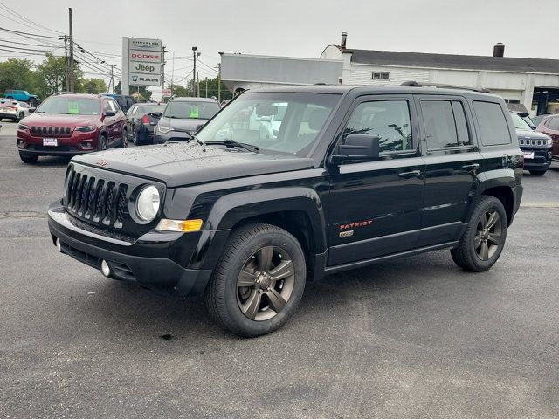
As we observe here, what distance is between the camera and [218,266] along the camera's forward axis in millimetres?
3684

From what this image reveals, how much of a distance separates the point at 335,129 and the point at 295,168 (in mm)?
540

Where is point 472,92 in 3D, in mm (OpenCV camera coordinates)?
(1974, -1195, 5543)

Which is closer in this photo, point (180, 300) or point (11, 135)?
point (180, 300)

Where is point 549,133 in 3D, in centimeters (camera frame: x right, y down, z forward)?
(804, -225, 1608)

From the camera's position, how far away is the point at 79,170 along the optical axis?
409cm

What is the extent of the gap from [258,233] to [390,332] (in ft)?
4.27

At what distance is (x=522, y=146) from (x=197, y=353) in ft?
41.7

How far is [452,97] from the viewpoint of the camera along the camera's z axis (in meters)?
5.26

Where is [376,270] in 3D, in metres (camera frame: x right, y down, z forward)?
(1.03, 0.64, 5.73)

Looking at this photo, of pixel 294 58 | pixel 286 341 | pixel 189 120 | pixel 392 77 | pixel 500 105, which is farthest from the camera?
pixel 294 58

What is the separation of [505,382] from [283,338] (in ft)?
4.94

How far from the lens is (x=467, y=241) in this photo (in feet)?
18.0

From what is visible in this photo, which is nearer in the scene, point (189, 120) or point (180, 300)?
point (180, 300)

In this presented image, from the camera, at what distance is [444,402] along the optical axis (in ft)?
10.3

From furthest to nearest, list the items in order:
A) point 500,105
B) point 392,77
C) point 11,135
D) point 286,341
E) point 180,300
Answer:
point 392,77 → point 11,135 → point 500,105 → point 180,300 → point 286,341

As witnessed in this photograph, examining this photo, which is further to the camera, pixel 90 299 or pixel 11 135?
pixel 11 135

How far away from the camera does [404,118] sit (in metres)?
4.78

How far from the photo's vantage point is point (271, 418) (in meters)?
2.92

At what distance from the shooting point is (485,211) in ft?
18.2

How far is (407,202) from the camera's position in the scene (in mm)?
4699

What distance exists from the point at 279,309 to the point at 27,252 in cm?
326

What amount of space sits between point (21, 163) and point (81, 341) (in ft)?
34.3
